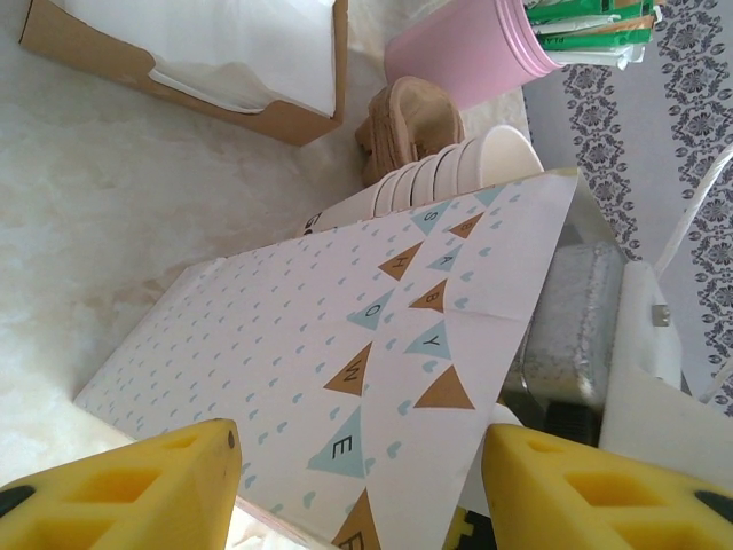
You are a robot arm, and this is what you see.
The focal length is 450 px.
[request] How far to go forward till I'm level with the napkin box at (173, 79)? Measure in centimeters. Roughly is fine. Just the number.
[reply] 25
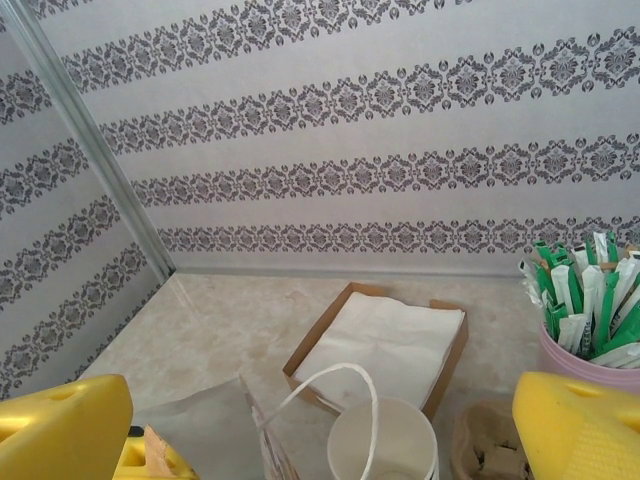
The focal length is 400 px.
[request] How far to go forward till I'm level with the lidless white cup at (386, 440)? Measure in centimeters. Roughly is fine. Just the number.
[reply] 18
